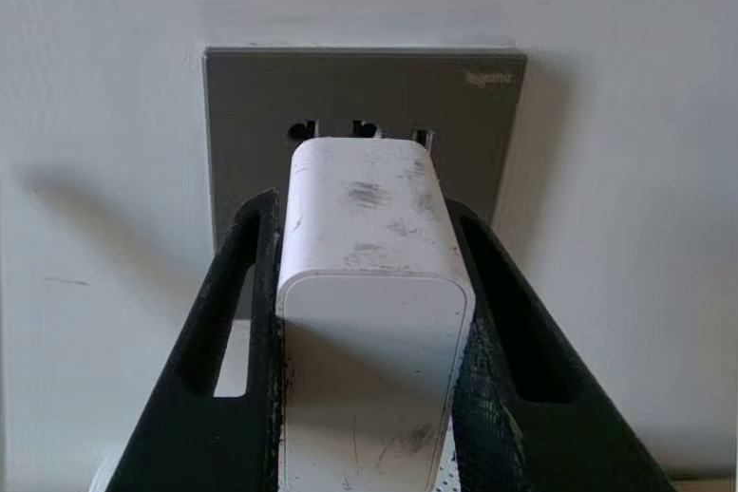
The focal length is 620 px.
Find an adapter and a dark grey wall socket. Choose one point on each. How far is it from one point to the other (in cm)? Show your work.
Adapter: at (374, 310), depth ≈ 9.3 cm
Dark grey wall socket: at (360, 94), depth ≈ 16.8 cm
Gap in the image plane ≈ 5.1 cm
Depth gap = 16.8 − 9.3 = 7.5 cm
Straight-line distance = √(gap in the image plane² + depth gap²) = √(5.1² + 7.5²) = 9.1 cm
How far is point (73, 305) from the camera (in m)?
0.207
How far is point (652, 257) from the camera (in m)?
0.212
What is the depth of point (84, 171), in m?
0.183
